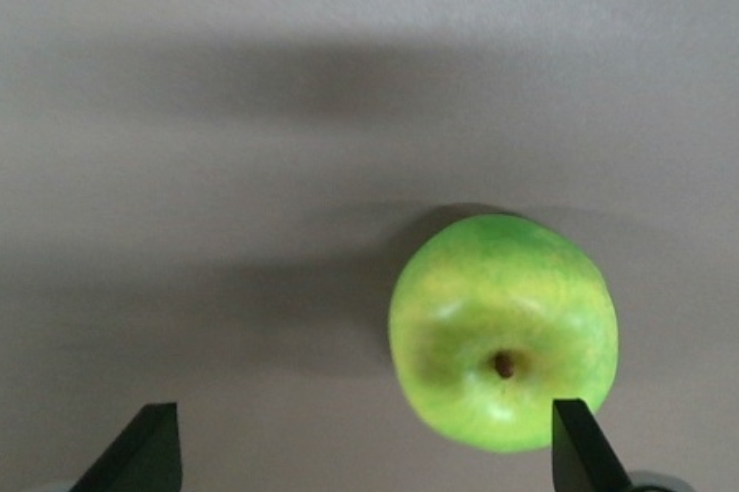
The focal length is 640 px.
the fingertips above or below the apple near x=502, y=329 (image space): below
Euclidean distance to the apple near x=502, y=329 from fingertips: 5.9 centimetres
